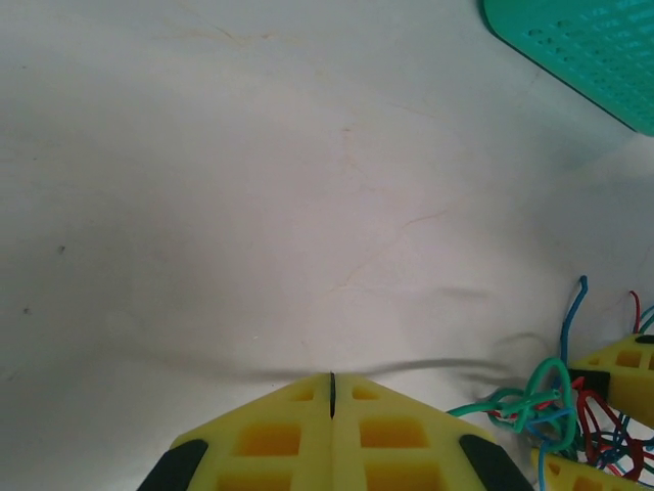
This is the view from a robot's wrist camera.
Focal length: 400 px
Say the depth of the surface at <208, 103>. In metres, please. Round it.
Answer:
about 0.12 m
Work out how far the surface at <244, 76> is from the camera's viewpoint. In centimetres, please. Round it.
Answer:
about 13 cm
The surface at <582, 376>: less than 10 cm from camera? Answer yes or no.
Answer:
no
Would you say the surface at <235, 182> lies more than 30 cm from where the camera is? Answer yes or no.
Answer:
no
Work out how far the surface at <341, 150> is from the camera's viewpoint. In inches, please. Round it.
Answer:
about 6 in
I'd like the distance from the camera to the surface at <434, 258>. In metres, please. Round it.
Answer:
about 0.17 m
